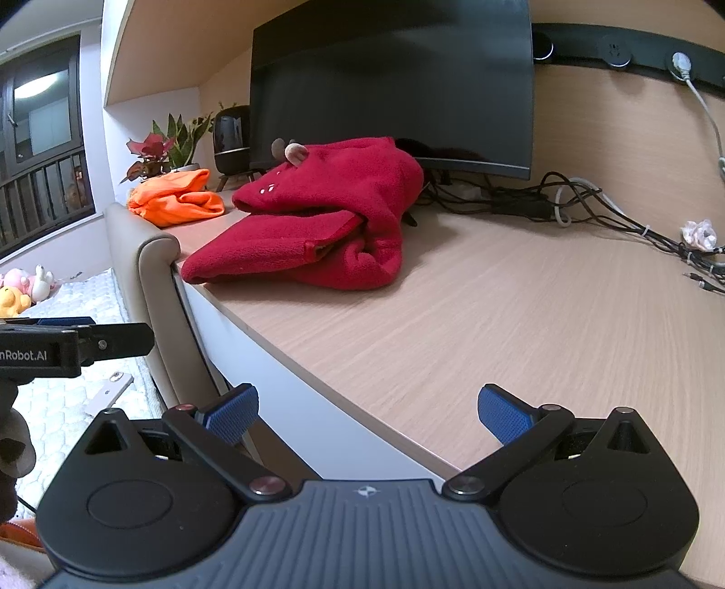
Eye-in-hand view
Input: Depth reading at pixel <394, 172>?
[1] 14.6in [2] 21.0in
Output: 1
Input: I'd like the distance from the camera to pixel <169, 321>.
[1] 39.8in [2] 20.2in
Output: 2
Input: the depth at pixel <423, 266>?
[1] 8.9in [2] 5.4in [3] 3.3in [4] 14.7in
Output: 4
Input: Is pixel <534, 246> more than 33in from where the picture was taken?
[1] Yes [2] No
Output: 2
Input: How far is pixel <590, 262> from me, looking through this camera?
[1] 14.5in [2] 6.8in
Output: 1
